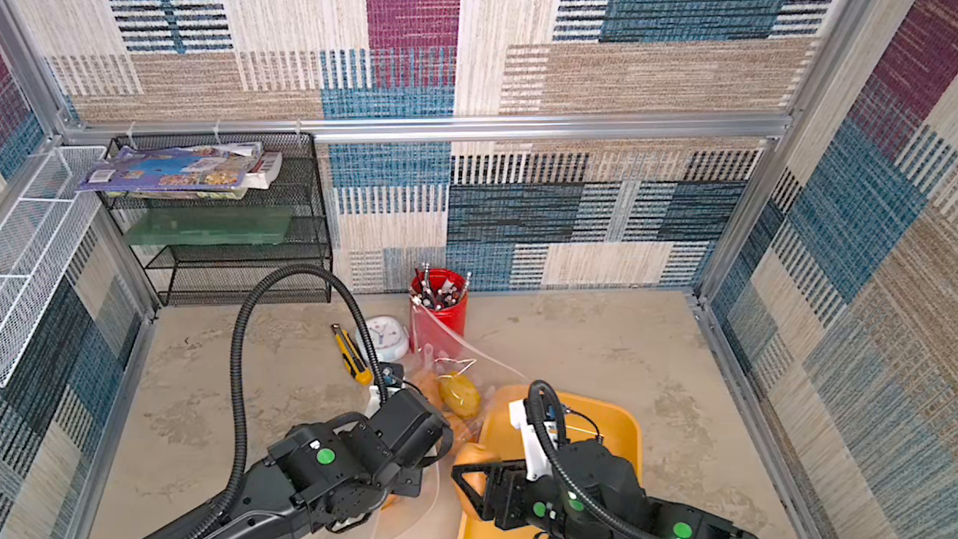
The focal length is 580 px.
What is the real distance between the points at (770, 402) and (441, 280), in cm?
64.4
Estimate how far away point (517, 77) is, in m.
0.910
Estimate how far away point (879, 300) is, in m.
0.816
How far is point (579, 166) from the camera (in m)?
1.049
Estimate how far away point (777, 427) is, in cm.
105.0
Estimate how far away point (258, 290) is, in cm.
53.7
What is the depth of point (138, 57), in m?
0.867
